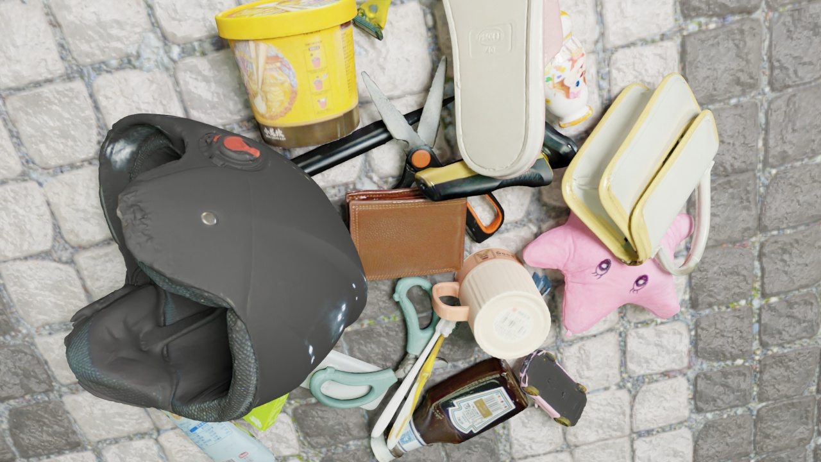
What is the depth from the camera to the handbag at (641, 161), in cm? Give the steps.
Opposite edges: (673, 72), (674, 275)
Real size across the line of sight ≈ 20.0 cm
Size in pixels = sqrt((674 - 673)^2 + (275 - 72)^2) = 203 px
Focal length ≈ 590 px
Distance = focal length * real size / size in pixels = 590 * 20.0 / 203 = 58.1 cm
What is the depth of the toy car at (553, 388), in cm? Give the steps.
Opposite edges: (524, 358), (580, 416)
Real size across the line of sight ≈ 9.6 cm
Size in pixels = sqrt((580 - 524)^2 + (416 - 358)^2) = 81 px
Distance = focal length * real size / size in pixels = 590 * 9.6 / 81 = 69.9 cm
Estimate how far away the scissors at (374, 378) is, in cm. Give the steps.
Opposite edges: (432, 285), (322, 403)
Real size across the line of sight ≈ 18.3 cm
Size in pixels = sqrt((432 - 322)^2 + (403 - 285)^2) = 161 px
Distance = focal length * real size / size in pixels = 590 * 18.3 / 161 = 67.1 cm
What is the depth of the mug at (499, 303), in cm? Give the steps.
Opposite edges: (464, 259), (538, 348)
Real size across the line of sight ≈ 12.3 cm
Size in pixels = sqrt((538 - 464)^2 + (348 - 259)^2) = 116 px
Distance = focal length * real size / size in pixels = 590 * 12.3 / 116 = 62.6 cm
